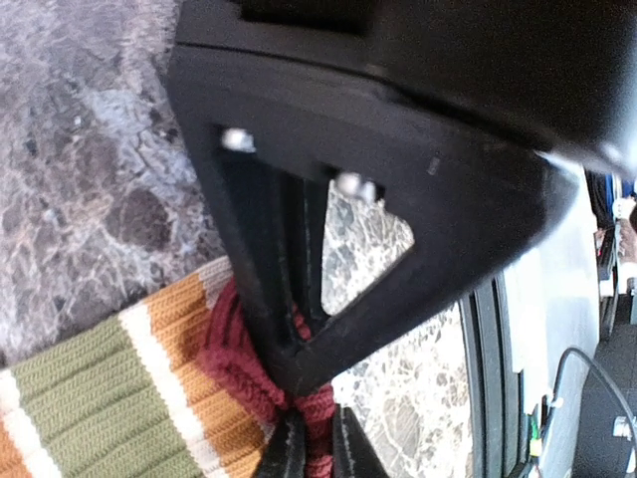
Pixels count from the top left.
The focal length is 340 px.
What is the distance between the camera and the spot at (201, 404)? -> 3.1 in.
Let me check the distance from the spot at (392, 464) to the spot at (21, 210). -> 6.2 in.
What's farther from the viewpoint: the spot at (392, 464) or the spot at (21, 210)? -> The spot at (392, 464).
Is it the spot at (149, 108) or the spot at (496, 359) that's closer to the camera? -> The spot at (149, 108).
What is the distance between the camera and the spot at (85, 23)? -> 2.8 in.
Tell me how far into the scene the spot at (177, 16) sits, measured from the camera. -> 3.5 in.
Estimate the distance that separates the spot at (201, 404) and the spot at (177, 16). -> 4.5 in.
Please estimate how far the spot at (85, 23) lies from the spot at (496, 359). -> 9.8 in.
